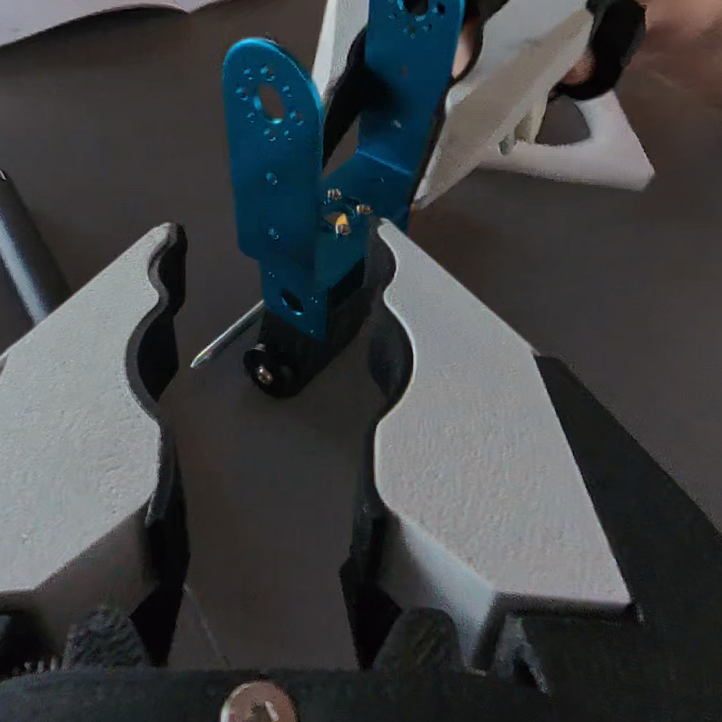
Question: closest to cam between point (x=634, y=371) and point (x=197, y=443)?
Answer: Point (x=197, y=443).

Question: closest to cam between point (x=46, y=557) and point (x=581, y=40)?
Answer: Point (x=46, y=557).

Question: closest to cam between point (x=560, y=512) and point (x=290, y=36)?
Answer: Point (x=560, y=512).

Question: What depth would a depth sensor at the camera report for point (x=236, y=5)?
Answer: 35.5 cm.

